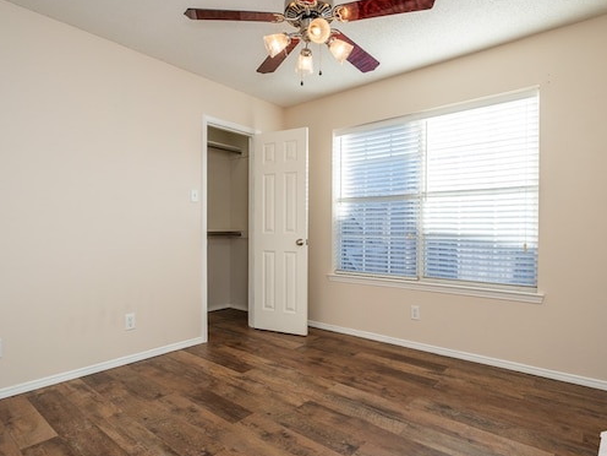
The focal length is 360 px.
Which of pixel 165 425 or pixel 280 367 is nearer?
pixel 165 425

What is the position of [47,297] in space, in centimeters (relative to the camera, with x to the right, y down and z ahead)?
(-183, 49, 258)

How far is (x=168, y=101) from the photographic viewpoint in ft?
11.0

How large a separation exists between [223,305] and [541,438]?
407 cm

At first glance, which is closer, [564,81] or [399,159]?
[564,81]

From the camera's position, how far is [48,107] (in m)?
2.61

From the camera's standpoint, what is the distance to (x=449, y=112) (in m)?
3.27

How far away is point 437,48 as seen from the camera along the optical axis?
300 cm

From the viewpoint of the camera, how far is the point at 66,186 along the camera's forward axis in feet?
8.85

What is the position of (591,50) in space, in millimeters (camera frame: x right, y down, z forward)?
(2019, -1237, 2574)

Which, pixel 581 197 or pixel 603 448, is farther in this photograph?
pixel 581 197

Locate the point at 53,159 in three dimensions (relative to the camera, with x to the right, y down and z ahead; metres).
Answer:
(-1.80, -0.49, 2.63)

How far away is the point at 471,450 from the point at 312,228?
2.74m

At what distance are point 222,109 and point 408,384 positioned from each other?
3.10 metres

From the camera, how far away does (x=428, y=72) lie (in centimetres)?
335

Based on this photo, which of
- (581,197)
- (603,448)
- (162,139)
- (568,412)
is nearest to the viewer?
(603,448)

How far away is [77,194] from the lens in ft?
9.04

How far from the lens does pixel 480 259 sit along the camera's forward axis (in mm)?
3092

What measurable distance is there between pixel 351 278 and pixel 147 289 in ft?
6.58

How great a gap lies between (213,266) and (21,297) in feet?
9.17

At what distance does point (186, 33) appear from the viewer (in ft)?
9.25

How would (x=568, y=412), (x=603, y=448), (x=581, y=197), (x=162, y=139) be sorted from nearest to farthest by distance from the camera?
1. (x=603, y=448)
2. (x=568, y=412)
3. (x=581, y=197)
4. (x=162, y=139)

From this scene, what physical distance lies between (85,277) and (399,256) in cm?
275
